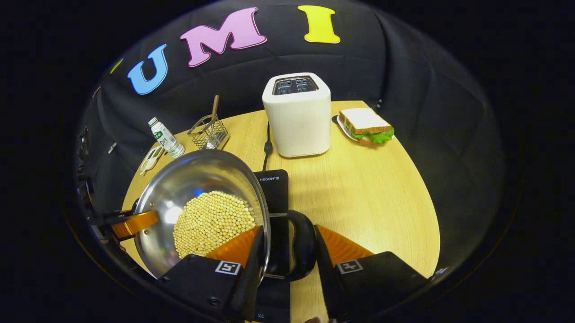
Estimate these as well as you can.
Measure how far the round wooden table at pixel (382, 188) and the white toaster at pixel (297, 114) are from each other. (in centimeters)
22.4 cm

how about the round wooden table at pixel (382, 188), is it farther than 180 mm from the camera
Yes

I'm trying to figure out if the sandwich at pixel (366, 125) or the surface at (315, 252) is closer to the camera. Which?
The surface at (315, 252)

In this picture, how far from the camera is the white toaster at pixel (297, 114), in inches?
9.0 in

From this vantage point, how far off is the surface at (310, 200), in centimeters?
25.6 cm

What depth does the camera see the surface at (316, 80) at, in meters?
0.252 m

